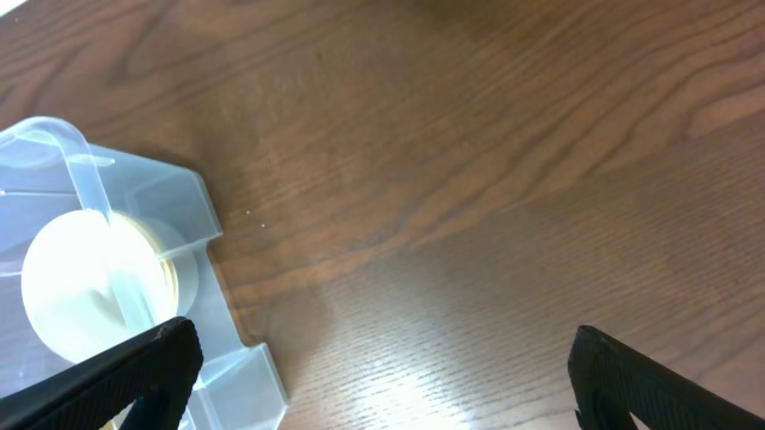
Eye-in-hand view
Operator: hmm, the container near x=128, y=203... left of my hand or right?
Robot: The answer is left.
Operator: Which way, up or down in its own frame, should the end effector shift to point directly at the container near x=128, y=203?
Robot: The gripper should go down.
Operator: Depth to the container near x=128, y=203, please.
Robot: Depth: 11.1 inches.
